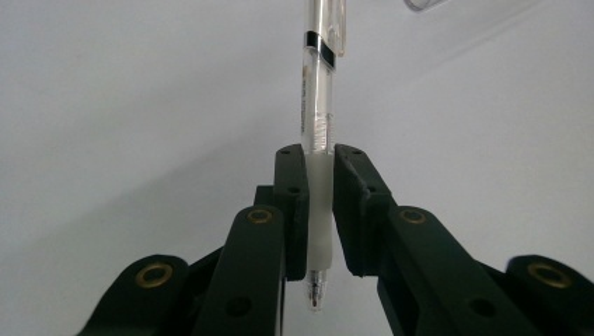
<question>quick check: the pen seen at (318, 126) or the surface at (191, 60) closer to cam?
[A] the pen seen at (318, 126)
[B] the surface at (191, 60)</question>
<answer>A</answer>
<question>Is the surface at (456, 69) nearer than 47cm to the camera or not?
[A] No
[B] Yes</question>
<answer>B</answer>
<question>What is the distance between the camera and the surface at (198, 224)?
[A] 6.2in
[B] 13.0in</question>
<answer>A</answer>
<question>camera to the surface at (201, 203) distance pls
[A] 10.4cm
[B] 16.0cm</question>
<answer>B</answer>
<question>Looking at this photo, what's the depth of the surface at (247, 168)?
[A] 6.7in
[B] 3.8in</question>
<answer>A</answer>
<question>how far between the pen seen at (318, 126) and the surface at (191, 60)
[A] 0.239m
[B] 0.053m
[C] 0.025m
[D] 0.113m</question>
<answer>D</answer>
